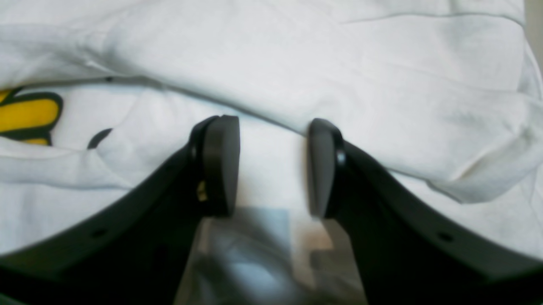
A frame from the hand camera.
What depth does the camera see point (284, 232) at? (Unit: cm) 11.1 centimeters.
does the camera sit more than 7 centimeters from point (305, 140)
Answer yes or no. Yes.
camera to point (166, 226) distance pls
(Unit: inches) 2.8 inches.
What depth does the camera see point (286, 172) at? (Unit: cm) 10.8 centimeters.
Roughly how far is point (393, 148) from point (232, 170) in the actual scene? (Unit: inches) 3.0 inches.
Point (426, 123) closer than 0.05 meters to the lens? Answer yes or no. No.
